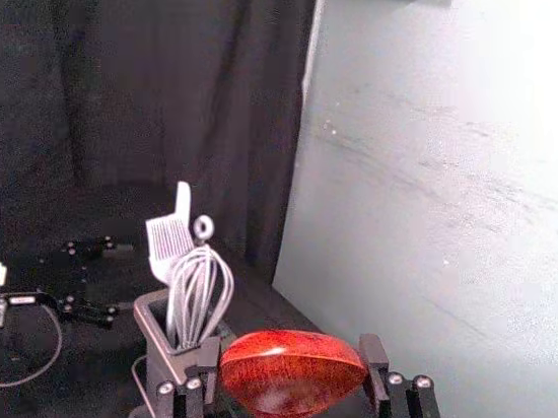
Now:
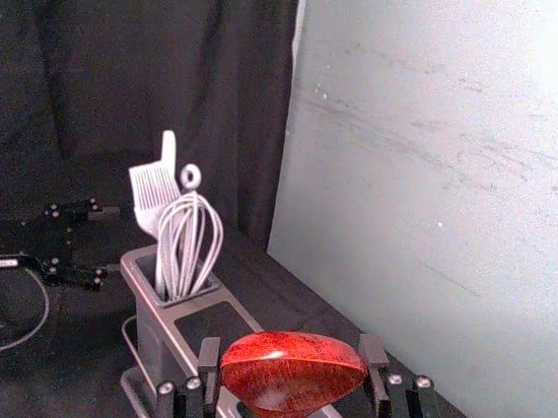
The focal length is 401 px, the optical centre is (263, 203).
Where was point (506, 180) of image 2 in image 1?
[511, 222]
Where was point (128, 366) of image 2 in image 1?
[136, 404]
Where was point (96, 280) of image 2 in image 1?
[109, 318]
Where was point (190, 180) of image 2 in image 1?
[203, 230]
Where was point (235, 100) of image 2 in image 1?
[246, 134]
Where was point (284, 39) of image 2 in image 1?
[295, 78]
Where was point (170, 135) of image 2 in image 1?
[185, 187]
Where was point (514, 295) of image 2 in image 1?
[520, 337]
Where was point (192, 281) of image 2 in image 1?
[201, 329]
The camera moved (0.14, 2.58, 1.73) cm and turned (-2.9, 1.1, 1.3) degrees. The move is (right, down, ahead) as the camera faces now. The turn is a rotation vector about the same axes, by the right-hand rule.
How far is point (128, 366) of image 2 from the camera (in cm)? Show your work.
Match in image 1: (136, 404)
Lens distortion: small
Corrected for the turn = (136, 404) rotated by (2.9, -1.1, -1.3) degrees = (135, 383)
Disparity in y = 383 - 366 = 17 px
Pixels from centre = 383 - 203 = 180 px
Depth = (focal length · move down - pixels from centre · move ahead) / disparity = (401 · 2.58 - 180 · 1.73) / 17 = (1034.58 - 311.4) / 17 = 723.18 / 17 = 42.5 cm
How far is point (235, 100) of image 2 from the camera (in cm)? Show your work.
Match in image 1: (246, 134)
Lens distortion: small
Corrected for the turn = (246, 134) rotated by (2.9, -1.1, -1.3) degrees = (236, 113)
Disparity in y = 113 - 100 = 13 px
Pixels from centre = 113 - 203 = -90 px
Depth = (focal length · move down - pixels from centre · move ahead) / disparity = (401 · 2.58 - (-90) · 1.73) / 13 = (1034.58 - (-155.7)) / 13 = 1190.28 / 13 = 91.6 cm
